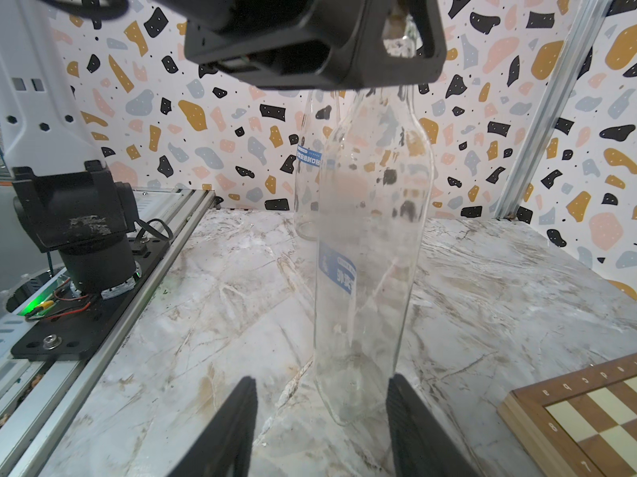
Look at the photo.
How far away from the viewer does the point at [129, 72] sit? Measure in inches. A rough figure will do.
20 inches.

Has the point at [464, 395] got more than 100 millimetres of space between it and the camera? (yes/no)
Yes.

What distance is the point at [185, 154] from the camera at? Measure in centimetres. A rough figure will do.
58 centimetres.

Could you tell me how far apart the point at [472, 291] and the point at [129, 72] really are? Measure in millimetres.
697 millimetres.

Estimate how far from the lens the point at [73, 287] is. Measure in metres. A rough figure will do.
0.32 metres.

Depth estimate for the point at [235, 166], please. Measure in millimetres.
601 millimetres.

